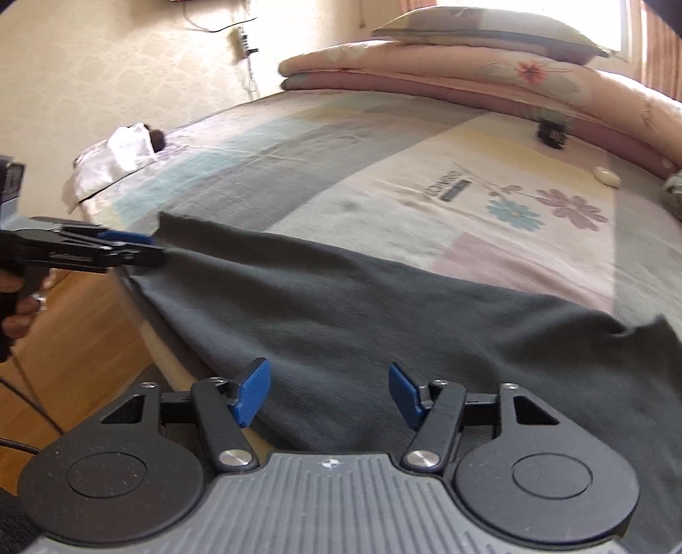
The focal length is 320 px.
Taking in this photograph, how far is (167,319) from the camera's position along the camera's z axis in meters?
0.246

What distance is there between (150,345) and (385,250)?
23.5cm

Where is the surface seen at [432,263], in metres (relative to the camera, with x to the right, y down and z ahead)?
(0.090, -0.027, 0.271)

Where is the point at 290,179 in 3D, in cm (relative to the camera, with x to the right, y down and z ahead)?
(-5.6, -16.1, 42.5)

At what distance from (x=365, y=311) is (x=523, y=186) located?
13.16 inches

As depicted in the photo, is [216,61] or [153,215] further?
[216,61]

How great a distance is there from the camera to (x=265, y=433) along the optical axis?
17.5cm

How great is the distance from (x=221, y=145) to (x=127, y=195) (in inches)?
9.32

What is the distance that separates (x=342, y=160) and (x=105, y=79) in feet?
4.777

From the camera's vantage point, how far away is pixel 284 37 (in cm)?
152.6

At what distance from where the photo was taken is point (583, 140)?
0.534 m

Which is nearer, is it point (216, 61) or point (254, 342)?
point (254, 342)

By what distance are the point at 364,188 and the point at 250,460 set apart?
1.205ft

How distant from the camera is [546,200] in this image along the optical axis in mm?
340

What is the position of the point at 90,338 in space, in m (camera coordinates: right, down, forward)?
(-0.881, 0.165, 0.912)

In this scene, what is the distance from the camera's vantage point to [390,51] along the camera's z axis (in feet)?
2.561

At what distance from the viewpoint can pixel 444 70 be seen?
2.272ft

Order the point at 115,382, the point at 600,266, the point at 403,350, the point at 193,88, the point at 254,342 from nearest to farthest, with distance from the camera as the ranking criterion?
the point at 403,350 → the point at 254,342 → the point at 600,266 → the point at 115,382 → the point at 193,88

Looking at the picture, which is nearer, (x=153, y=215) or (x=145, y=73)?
(x=153, y=215)

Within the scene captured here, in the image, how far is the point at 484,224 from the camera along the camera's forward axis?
30.9 centimetres

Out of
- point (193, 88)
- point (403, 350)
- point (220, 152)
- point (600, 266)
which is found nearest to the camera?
point (403, 350)

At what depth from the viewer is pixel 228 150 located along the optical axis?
586 millimetres

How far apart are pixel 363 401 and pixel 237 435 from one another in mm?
120
